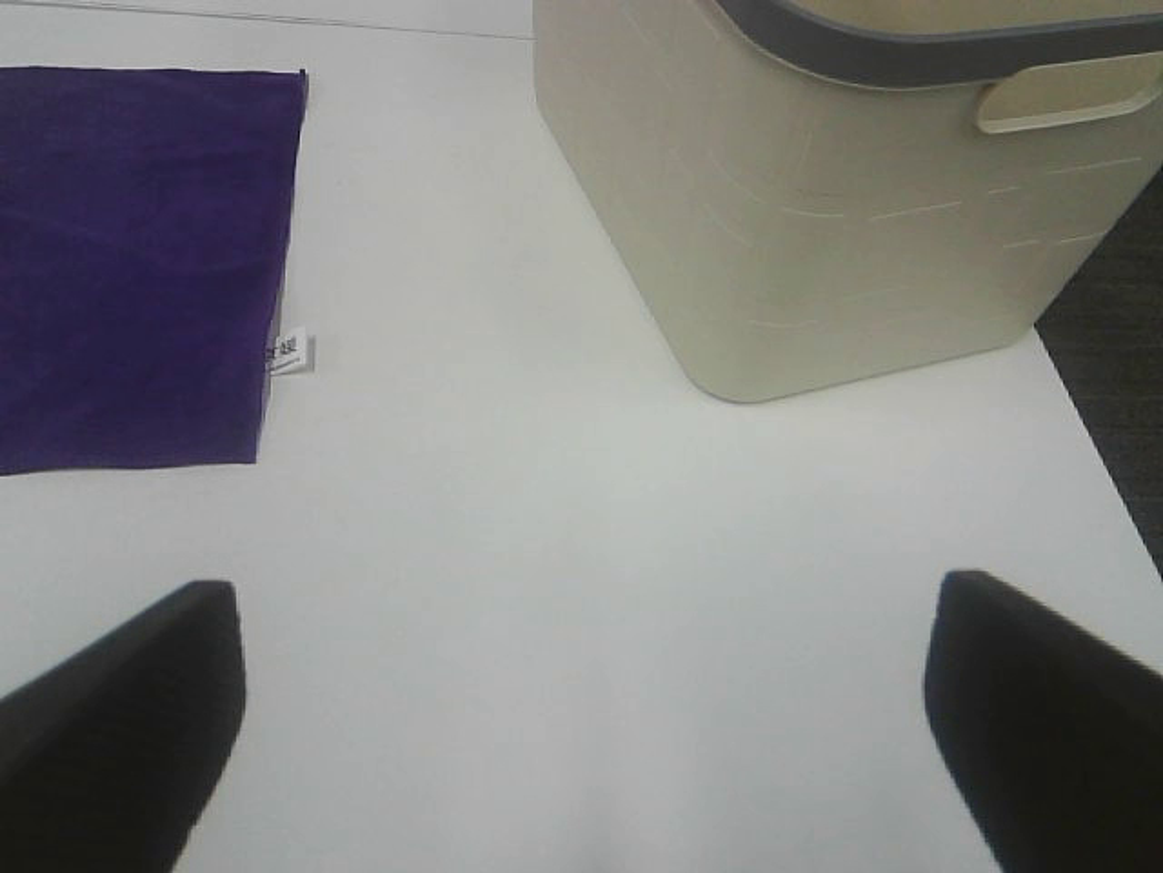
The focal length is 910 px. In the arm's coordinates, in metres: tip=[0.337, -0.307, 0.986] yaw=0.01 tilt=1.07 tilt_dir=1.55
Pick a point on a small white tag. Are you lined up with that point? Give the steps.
Small white tag: pixel (288, 355)
Spot straight below the gripper: below the picture
Offset right in the picture: about -0.127 m
Offset up in the picture: about 0.261 m
Picture right, in the arm's axes = (cos(yaw), sin(yaw)) = (cos(0.01), sin(0.01)) = (1.000, 0.010)
Picture up, in the arm's axes = (-sin(yaw), cos(yaw)) = (-0.010, 1.000)
Move = offset right * picture right + offset up * picture up = -0.127 * (1.000, 0.010) + 0.261 * (-0.010, 1.000) = (-0.130, 0.260) m
New position = tip + move = (0.337, -0.307) + (-0.130, 0.260) = (0.207, -0.047) m
Length of the move = sqrt((-0.130)^2 + 0.260^2) = 0.291 m
Lined up (within 0.02 m)? 0.291 >= 0.02, so no
